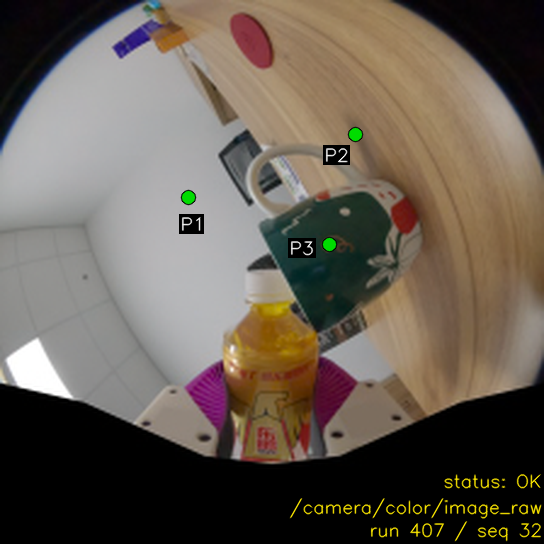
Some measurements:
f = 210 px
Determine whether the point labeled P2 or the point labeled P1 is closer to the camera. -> the point labeled P2
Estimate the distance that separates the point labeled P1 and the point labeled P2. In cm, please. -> 174.2cm
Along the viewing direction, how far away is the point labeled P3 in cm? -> 9.1cm
